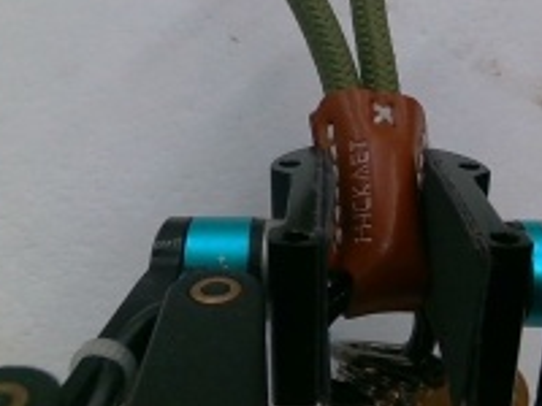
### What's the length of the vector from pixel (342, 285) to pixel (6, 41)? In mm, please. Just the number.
136

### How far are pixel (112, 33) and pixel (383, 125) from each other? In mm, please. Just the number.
111

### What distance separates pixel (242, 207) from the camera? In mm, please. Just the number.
154

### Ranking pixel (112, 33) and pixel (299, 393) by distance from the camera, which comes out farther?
pixel (112, 33)

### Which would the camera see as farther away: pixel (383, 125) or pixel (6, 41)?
pixel (6, 41)

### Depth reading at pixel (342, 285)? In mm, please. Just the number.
90

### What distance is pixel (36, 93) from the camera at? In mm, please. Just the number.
169

